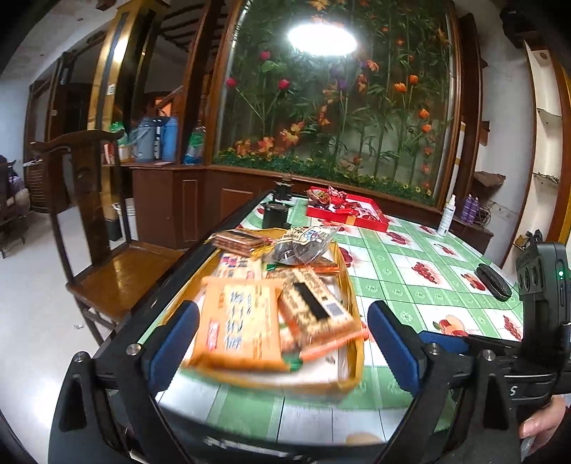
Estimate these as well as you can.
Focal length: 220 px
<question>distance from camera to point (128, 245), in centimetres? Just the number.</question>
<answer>81.4</answer>
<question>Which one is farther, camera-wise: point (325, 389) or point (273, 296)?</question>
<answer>point (273, 296)</answer>
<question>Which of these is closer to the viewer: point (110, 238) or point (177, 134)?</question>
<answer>point (177, 134)</answer>
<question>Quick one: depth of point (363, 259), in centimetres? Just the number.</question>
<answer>45.0</answer>
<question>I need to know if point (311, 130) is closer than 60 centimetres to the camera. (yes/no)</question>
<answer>No</answer>
